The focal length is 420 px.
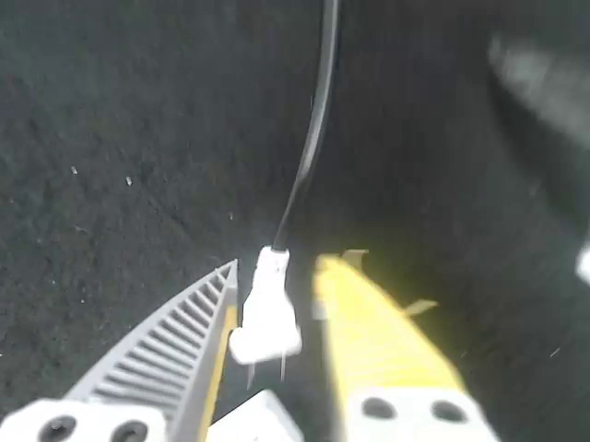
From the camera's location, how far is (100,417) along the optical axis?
0.224 ft

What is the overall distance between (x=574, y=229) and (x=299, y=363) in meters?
0.14

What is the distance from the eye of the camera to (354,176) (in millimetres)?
189

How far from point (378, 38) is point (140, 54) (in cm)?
10.6

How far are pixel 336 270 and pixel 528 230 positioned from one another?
4.46 inches

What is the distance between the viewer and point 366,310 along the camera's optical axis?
105 mm

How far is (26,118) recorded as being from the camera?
7.27 inches

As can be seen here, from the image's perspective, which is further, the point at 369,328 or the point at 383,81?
the point at 383,81

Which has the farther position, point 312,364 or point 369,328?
point 312,364

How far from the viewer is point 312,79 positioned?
0.619ft

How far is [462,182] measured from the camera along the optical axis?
0.19 meters

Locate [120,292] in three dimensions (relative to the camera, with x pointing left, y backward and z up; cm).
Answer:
(7.2, -18.5, -3.4)

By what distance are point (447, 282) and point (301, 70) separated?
4.57 inches

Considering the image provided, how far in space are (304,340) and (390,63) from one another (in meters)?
0.13

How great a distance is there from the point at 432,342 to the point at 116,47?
193mm

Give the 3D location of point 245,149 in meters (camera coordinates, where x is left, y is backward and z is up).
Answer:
(0.017, -0.188, 0.029)

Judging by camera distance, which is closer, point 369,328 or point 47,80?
point 369,328

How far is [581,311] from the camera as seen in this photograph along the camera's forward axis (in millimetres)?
192

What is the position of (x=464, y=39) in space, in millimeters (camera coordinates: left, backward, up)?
(-81, -191, 79)

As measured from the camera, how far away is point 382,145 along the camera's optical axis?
0.623 feet

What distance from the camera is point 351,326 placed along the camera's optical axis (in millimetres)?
101
